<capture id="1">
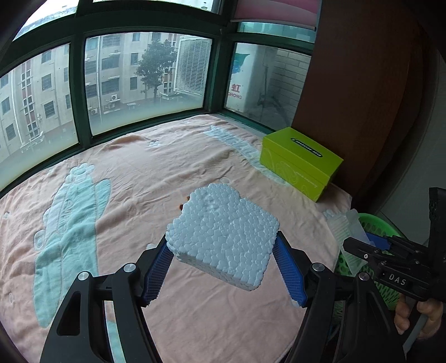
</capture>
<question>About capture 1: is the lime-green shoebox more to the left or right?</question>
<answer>right</answer>
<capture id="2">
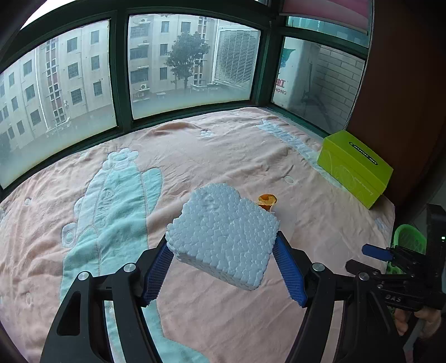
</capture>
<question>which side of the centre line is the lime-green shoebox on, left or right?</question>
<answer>right</answer>
